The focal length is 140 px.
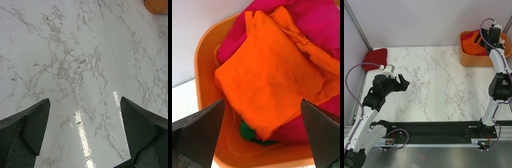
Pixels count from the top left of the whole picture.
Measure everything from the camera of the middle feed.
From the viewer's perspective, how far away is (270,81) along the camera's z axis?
220 millimetres

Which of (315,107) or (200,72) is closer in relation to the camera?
(315,107)

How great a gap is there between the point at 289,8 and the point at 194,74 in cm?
36.3

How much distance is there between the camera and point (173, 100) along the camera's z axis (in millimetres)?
496

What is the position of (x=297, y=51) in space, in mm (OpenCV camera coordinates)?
(57, -45, 186)

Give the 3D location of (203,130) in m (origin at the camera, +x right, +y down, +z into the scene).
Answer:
(-0.038, 0.034, 0.102)

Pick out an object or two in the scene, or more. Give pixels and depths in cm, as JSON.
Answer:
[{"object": "orange t-shirt", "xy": [267, 80], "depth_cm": 22.4}, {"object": "green scrap", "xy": [247, 131], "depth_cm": 30.4}, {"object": "magenta t-shirt", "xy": [328, 31], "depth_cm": 19.2}]

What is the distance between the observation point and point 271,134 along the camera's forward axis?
0.248 m

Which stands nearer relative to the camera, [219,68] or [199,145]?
[199,145]

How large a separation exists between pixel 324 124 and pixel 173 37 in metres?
0.321

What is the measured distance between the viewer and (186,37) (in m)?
0.301

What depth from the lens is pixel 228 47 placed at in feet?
0.962

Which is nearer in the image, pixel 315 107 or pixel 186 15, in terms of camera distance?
pixel 315 107

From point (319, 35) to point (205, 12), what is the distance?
204mm

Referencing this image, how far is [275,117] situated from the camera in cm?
22.3

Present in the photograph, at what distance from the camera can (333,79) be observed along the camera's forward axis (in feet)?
0.585

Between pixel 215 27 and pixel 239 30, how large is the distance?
0.050 m

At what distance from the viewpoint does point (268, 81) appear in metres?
0.223
